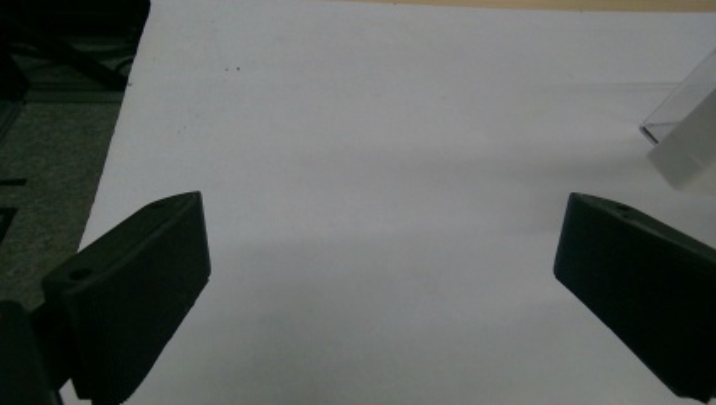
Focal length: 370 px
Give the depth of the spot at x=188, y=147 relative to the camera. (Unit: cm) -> 19.8 cm or so.
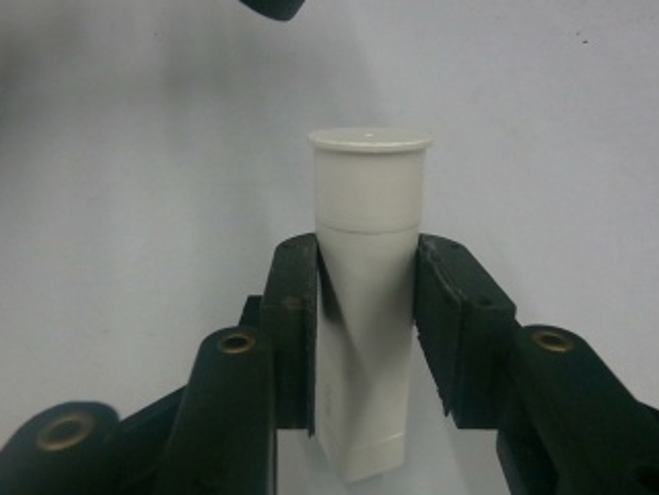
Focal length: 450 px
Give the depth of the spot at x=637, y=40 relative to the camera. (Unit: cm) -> 26.5 cm or so.
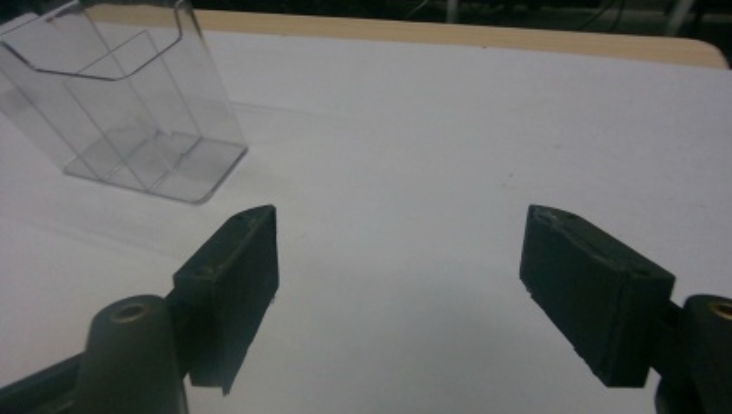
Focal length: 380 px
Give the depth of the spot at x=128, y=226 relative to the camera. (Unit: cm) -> 22.6 cm or so.
